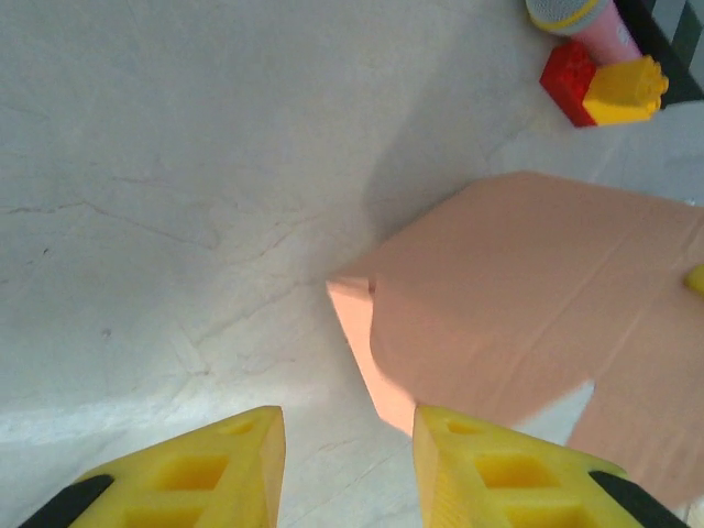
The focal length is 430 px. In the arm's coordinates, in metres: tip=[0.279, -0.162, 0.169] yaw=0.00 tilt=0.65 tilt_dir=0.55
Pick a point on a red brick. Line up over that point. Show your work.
Red brick: pixel (564, 81)
Spot straight below the gripper: (184, 302)
Gap right in the image ~ 0.272 m
Gap up in the image ~ 0.140 m
Image right, in the arm's axes = (cos(yaw), sin(yaw)) = (cos(0.00), sin(0.00)) = (1.000, 0.000)
Image up, in the arm's axes = (-sin(yaw), cos(yaw)) = (0.000, 1.000)
Move = gap right * image right + gap up * image up = 0.272 * (1.000, 0.000) + 0.140 * (0.000, 1.000) = (0.272, 0.140) m
New position = tip + move = (0.279, -0.162) + (0.272, 0.140) = (0.551, -0.022) m
Distance to move = sqrt(0.272**2 + 0.140**2) = 0.306 m
Lined up already (within 0.02 m)? 0.306 >= 0.02, so no
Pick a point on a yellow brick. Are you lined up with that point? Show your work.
Yellow brick: pixel (627, 88)
Spot straight below the gripper: (184, 302)
Gap right in the image ~ 0.297 m
Gap up in the image ~ 0.132 m
Image right, in the arm's axes = (cos(yaw), sin(yaw)) = (cos(0.00), sin(0.00)) = (1.000, 0.000)
Image up, in the arm's axes = (-sin(yaw), cos(yaw)) = (0.000, 1.000)
Move = gap right * image right + gap up * image up = 0.297 * (1.000, 0.000) + 0.132 * (0.000, 1.000) = (0.297, 0.132) m
New position = tip + move = (0.279, -0.162) + (0.297, 0.132) = (0.576, -0.030) m
Distance to move = sqrt(0.297**2 + 0.132**2) = 0.325 m
Lined up (within 0.02 m)? 0.325 >= 0.02, so no
